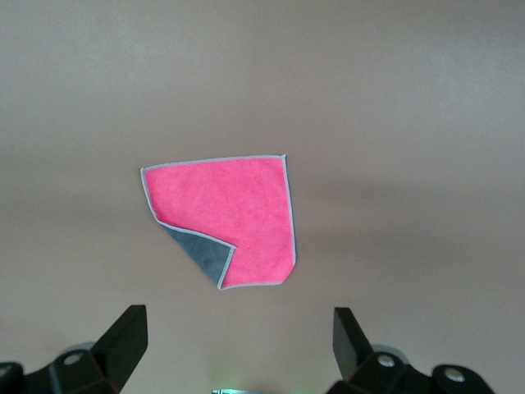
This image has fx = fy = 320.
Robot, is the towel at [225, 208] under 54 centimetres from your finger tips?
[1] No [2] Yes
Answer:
2
